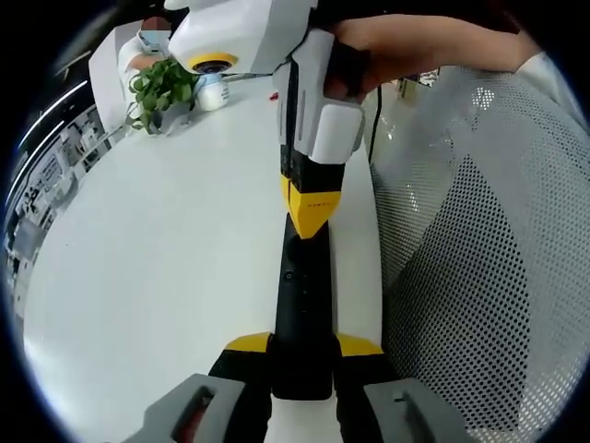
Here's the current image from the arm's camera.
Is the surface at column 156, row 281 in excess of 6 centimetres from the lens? yes
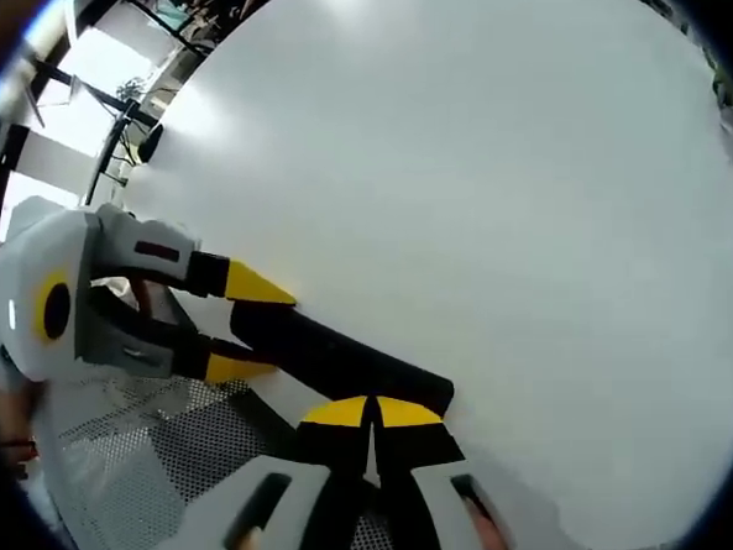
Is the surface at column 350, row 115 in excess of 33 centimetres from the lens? no
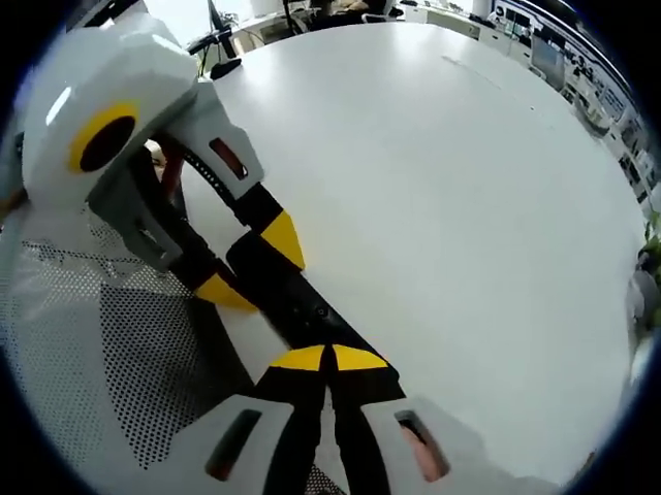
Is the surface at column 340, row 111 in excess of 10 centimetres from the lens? yes
